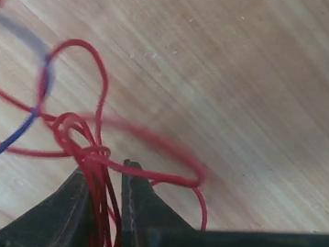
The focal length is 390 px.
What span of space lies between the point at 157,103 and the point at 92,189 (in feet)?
0.142

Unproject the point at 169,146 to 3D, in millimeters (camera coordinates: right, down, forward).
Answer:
(1, 9, 158)

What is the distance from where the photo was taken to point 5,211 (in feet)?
0.607

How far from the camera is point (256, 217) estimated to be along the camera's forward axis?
0.170 metres

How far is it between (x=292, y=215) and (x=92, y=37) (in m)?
0.108

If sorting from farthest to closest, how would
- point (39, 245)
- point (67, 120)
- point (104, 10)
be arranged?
point (67, 120) > point (104, 10) > point (39, 245)

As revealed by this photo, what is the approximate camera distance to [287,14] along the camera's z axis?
130 mm

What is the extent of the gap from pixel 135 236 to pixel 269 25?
87mm

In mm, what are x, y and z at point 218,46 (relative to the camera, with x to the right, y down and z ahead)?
(18, -26, 137)

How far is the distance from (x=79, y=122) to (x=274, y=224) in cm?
9.2

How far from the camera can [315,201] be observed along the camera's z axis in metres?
0.163

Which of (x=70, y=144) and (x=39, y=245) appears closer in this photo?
(x=39, y=245)

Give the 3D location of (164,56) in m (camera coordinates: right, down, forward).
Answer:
(0.000, -0.024, 0.140)

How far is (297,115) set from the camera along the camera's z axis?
14.7cm

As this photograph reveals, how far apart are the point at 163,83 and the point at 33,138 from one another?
0.062m

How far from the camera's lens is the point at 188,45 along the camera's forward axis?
13.8cm

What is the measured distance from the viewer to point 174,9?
13.2 cm

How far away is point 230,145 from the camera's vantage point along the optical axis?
15.5 centimetres

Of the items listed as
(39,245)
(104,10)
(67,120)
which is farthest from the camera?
(67,120)

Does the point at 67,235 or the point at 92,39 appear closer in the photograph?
the point at 67,235

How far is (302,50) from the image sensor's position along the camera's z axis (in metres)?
0.135

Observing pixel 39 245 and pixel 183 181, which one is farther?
pixel 183 181
